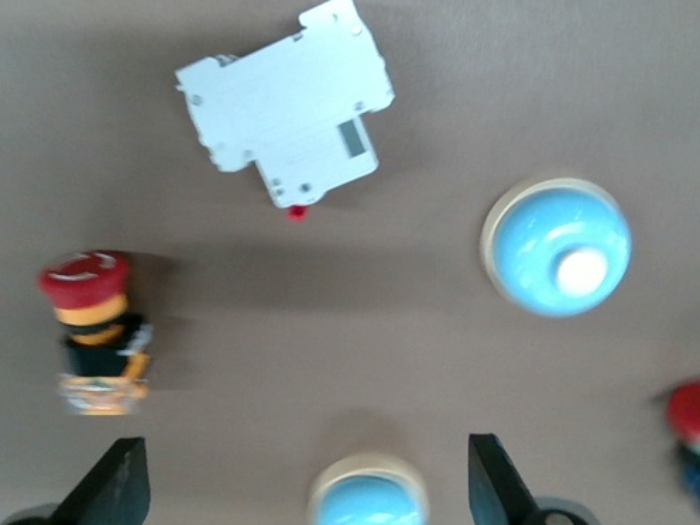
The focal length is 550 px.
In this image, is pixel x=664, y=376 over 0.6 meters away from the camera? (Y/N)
N
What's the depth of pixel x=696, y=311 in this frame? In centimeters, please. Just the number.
27.9
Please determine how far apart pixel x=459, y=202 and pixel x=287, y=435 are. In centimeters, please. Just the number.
16.1
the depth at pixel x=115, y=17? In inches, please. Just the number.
9.0
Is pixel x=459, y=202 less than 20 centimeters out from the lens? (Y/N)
N
